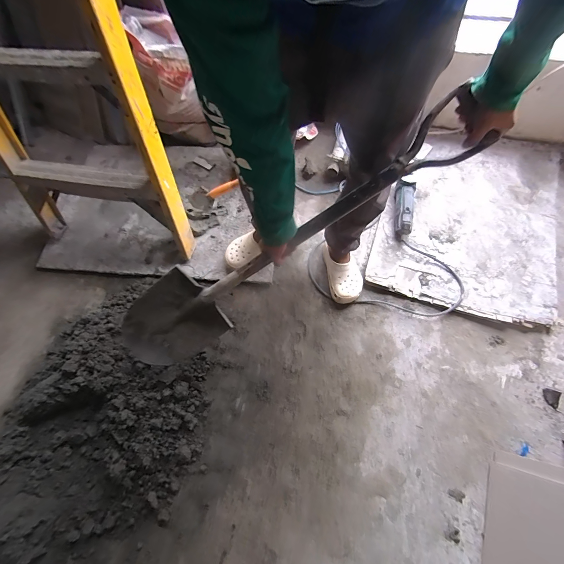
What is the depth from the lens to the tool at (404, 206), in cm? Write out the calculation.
Edges: (404, 181), (400, 241)
Actual span parallel to the image plane ≈ 22.5 cm
Apparent span = √((404 − 400)² + (241 − 181)²) = 60 px
Focal length ≈ 280 px
Distance from the camera = focal length × actual span ÷ apparent span = 280 × 22.5 ÷ 60 = 105.0 cm
